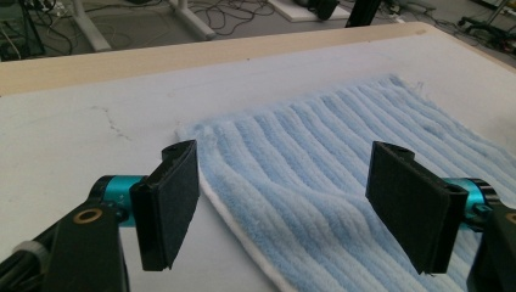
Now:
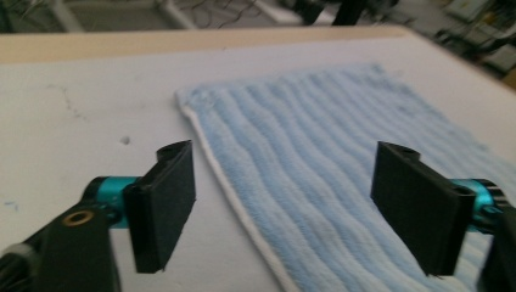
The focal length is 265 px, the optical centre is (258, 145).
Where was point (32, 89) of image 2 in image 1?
[79, 111]
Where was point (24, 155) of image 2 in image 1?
[79, 174]
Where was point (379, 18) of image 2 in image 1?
[396, 10]
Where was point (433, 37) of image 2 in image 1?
[456, 25]
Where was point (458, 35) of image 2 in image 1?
[483, 22]
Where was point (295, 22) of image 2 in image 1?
[309, 19]
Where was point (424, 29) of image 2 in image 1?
[445, 18]
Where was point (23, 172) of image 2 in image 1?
[80, 190]
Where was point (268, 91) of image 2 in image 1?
[292, 101]
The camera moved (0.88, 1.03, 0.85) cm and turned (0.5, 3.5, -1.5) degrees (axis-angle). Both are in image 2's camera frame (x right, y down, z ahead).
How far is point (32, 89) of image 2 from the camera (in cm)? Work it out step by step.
Match in image 1: (79, 111)
Lens distortion: small
Without the rotation = (79, 111) rotated by (-0.5, -3.5, 1.5) degrees = (56, 107)
Disparity in x = 56 − 32 = 24 px
Pixels from centre = 56 − 258 = -202 px
Depth = (focal length × move right − pixels from centre × move ahead) ÷ disparity = (265 × 0.88 − (-202) × 0.85) ÷ 24 = (233.2 − (-171.7)) ÷ 24 = 404.9 ÷ 24 = 16.9 cm
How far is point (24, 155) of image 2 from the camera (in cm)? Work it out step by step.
Match in image 1: (79, 174)
Lens distortion: small
Without the rotation = (79, 174) rotated by (-0.5, -3.5, 1.5) degrees = (53, 173)
Disparity in x = 53 − 24 = 29 px
Pixels from centre = 53 − 258 = -205 px
Depth = (focal length × move right − pixels from centre × move ahead) ÷ disparity = (265 × 0.88 − (-205) × 0.85) ÷ 29 = (233.2 − (-174.25)) ÷ 29 = 407.45 ÷ 29 = 14.0 cm
